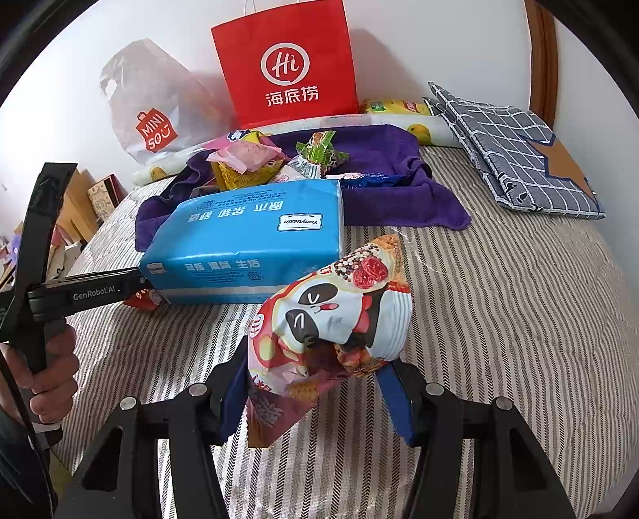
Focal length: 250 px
Relative to the camera, the surface at column 271, row 268 sits at a depth of fifteen centimetres.
The camera is separated from the surface at column 285, row 389 by eight centimetres.
The camera is separated from the surface at column 208, row 169 by thirty-eight centimetres.
The distance from the camera to the surface at column 203, row 270 is sixteen centimetres.
